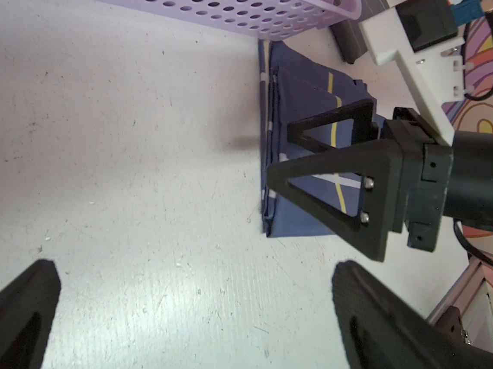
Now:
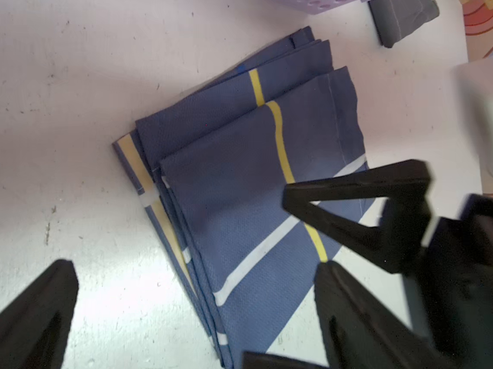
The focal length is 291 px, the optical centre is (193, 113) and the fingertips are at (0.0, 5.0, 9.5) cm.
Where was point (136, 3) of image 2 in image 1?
[110, 48]
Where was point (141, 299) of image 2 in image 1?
[128, 326]
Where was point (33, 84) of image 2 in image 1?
[16, 133]
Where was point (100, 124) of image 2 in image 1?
[81, 164]
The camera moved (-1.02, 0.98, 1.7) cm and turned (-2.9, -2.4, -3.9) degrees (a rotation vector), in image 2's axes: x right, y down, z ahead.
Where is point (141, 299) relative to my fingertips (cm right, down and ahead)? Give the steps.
Match in image 1: (128, 326)
Lens distortion: small, but non-square pixels can throw off triangulation
Depth ~ 17.2 cm
Right of the camera ~ -3.1 cm
Down from the camera ~ 10.3 cm
From the fingertips = (right, down, depth) - fingertips = (-3.1, 10.3, 17.2) - (0.0, 5.0, 9.5) = (-3.1, 5.3, 7.7) cm
Is that point where the fingertips would close? no
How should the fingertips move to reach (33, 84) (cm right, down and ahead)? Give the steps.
Match in image 1: (16, 133)
Lens distortion: small, but non-square pixels can throw off triangulation
Depth ~ 15.0 cm
Right of the camera = (x - centre x) * depth / focal length = (33 - 193) * 15.0 / 291 = -8.2 cm
Down from the camera = (y - centre y) * depth / focal length = (84 - 113) * 15.0 / 291 = -1.5 cm
From the fingertips = (right, down, depth) - fingertips = (-8.2, -1.5, 15.0) - (0.0, 5.0, 9.5) = (-8.2, -6.5, 5.5) cm
Is that point where the fingertips would close? no
